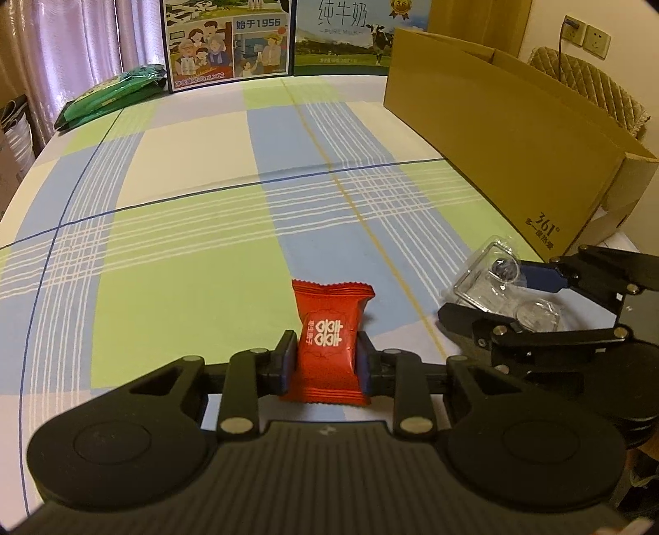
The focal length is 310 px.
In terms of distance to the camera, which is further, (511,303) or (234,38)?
(234,38)

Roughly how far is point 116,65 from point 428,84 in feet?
4.490

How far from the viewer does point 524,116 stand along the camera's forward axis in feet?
0.673

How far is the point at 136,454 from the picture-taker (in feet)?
0.143

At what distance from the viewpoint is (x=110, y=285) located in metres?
0.187

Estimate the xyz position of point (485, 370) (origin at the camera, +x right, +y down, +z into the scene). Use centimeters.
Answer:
(4.9, 3.3, 8.3)

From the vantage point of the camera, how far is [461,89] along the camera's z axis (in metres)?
0.263

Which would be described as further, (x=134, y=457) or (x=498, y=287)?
(x=498, y=287)

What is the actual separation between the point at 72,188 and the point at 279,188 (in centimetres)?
25.1

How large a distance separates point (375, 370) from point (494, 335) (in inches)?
2.66

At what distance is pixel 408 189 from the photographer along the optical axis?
28.3 cm

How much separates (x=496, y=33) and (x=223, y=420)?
3.525ft

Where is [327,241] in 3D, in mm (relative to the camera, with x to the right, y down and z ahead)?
(0, -16, 230)

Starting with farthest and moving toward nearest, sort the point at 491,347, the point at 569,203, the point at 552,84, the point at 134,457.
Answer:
1. the point at 552,84
2. the point at 569,203
3. the point at 491,347
4. the point at 134,457

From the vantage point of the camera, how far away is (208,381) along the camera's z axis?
0.310 feet

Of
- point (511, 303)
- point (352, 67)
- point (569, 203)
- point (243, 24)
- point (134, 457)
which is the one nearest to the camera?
point (134, 457)

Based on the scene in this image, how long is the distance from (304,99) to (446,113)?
0.215 metres

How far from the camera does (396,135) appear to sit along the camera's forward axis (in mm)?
356

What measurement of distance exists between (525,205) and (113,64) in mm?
1529

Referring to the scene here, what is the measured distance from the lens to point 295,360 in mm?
137

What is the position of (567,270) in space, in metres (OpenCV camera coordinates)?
(0.148, 0.004, 0.148)

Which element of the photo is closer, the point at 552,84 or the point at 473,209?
the point at 473,209

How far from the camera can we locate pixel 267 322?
7.14 inches
